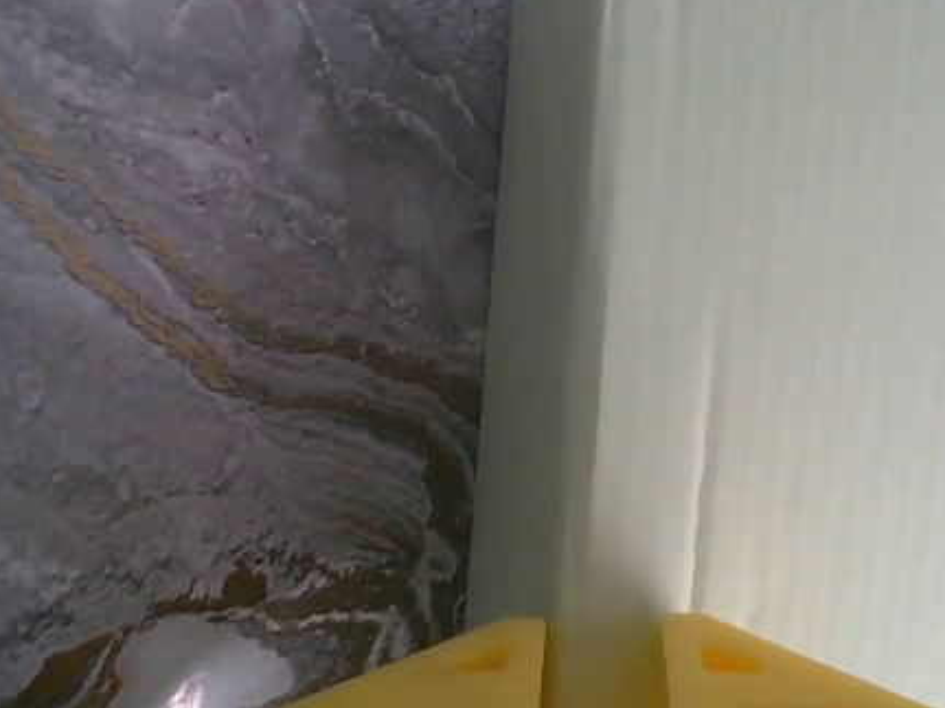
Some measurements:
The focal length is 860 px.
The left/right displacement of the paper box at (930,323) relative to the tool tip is 4.0 centimetres to the right.
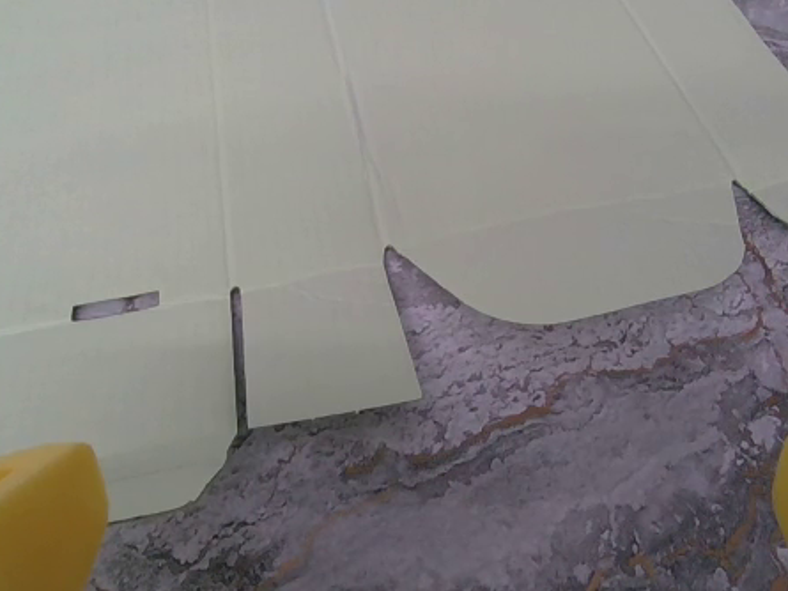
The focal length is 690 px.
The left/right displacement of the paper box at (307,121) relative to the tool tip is 3.8 centimetres to the left.
